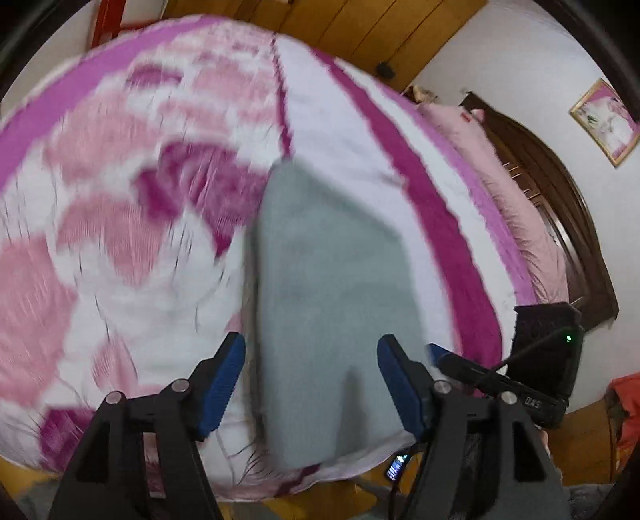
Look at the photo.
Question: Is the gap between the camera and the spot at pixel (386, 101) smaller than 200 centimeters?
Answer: Yep.

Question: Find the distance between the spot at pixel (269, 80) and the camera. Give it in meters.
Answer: 0.362 meters.

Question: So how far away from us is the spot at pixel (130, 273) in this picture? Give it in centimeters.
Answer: 12.8 centimeters.

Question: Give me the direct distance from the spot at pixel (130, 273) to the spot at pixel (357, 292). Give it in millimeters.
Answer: 158 millimeters.

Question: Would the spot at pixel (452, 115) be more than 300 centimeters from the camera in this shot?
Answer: Nope.

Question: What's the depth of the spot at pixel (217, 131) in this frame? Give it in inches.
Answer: 8.9 inches.

